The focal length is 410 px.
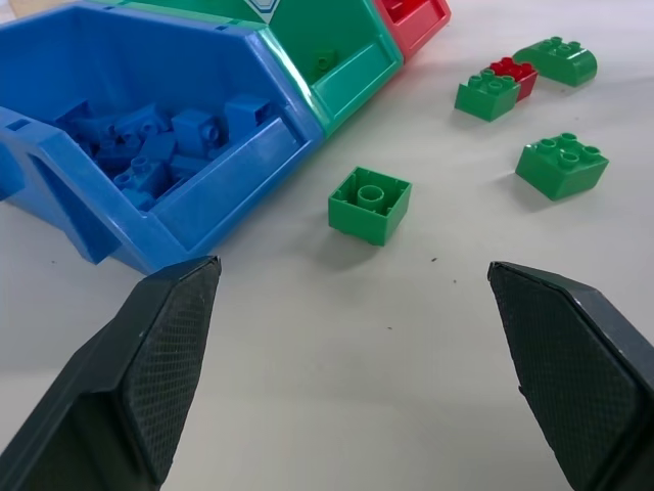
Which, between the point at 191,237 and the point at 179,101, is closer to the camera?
the point at 191,237

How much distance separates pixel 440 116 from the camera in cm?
29.6

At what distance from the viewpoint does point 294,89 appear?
0.211 m

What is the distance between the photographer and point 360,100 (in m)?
0.257

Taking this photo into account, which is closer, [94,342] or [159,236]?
[94,342]

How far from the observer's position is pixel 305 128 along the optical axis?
210 mm

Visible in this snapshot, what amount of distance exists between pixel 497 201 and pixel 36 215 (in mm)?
265

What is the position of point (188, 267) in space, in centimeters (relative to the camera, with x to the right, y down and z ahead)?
(-3.0, 0.4, 8.7)

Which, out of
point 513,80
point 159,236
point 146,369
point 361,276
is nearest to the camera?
point 146,369

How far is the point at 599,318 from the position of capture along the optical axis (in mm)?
68

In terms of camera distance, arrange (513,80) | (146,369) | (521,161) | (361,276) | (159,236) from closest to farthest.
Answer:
1. (146,369)
2. (159,236)
3. (361,276)
4. (521,161)
5. (513,80)

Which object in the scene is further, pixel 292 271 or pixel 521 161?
pixel 521 161

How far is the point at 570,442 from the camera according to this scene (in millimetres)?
70

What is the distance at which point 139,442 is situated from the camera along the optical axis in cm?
6.2

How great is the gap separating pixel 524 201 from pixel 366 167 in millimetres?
94

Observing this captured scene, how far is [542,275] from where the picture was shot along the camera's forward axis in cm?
8.3

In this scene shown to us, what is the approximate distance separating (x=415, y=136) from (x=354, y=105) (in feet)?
0.172

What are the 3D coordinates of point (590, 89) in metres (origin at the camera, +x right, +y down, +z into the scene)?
(0.211, -0.126, 0.318)

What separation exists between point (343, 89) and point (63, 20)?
0.556ft

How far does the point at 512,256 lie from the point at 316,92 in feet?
0.451

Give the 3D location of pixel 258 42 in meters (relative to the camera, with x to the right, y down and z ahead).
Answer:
(-0.034, -0.103, 0.201)

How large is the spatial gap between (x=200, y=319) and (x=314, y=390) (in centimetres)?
7.9

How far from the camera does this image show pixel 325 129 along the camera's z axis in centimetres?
22.2
